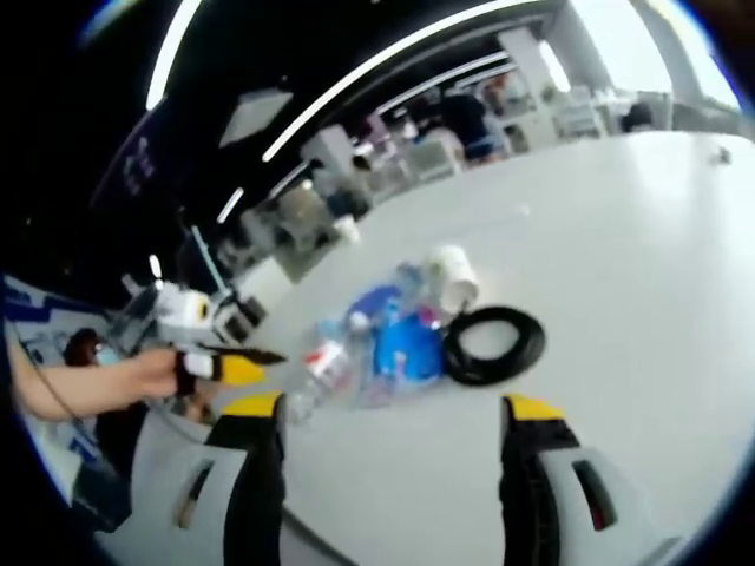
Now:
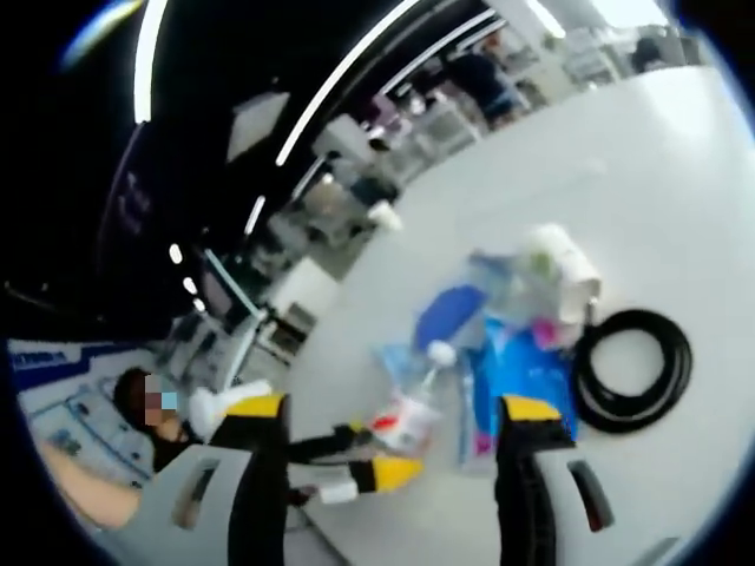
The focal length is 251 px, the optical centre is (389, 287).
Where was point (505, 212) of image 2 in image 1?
[438, 238]
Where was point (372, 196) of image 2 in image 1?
[343, 209]
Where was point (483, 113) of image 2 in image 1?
[464, 151]
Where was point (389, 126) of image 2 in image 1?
[377, 146]
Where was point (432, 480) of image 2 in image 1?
[336, 416]
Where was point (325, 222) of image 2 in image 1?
[295, 226]
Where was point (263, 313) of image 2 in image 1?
[229, 291]
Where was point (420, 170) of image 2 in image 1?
[394, 192]
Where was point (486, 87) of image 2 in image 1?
[471, 129]
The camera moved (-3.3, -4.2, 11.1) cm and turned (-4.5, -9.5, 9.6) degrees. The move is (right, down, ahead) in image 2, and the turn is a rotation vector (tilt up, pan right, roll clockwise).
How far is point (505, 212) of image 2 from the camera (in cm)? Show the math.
Match in image 1: (438, 238)
Lens distortion: too large to triangulate
Depth ≈ 39.6 cm
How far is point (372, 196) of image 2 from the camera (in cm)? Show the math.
Match in image 1: (343, 209)
Lens distortion: small
Corrected for the turn = (343, 209) rotated by (4.5, 9.5, -9.6) degrees = (370, 194)
Shift in x = 370 − 372 = -2 px, too small to triangulate
Depth ≈ 357.7 cm
